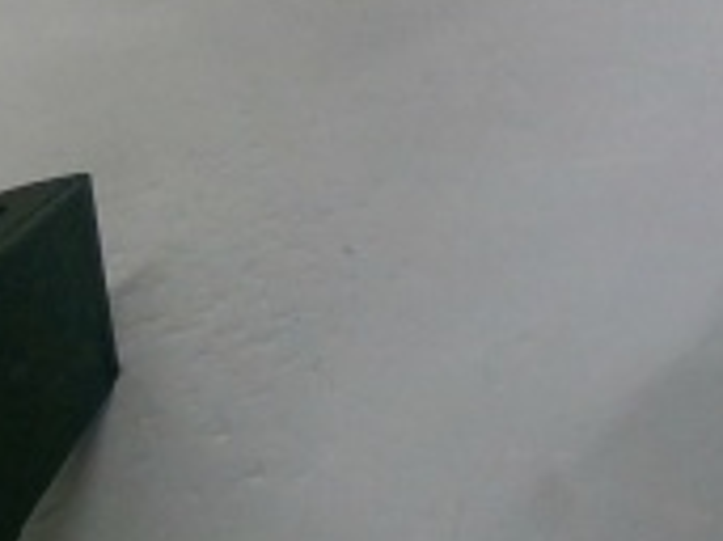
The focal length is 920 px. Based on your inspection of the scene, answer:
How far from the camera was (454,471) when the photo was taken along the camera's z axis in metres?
0.10

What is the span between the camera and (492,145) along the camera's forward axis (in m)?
0.11

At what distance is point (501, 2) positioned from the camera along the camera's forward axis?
121mm

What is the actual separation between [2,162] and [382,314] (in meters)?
0.05

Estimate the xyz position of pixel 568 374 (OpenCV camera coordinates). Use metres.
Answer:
(0.023, 0.011, 0.100)

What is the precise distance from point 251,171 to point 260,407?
29 mm

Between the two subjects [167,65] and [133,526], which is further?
[167,65]

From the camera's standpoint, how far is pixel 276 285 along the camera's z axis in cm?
10.6

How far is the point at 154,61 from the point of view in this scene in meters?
0.12

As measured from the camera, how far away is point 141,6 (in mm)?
123

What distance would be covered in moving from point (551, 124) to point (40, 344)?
6.4 cm

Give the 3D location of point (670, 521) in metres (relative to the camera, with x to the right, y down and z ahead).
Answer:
(0.032, 0.026, 0.093)

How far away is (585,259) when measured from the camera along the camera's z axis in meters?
0.10

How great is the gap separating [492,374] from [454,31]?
0.05m

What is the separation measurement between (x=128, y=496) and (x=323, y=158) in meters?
0.04

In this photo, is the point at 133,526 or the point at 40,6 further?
the point at 40,6

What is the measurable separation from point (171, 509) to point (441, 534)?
0.03 meters

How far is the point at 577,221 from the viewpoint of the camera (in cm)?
10.7

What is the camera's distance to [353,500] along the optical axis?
0.316ft

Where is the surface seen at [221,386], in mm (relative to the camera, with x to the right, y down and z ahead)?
(-15, 13, 102)
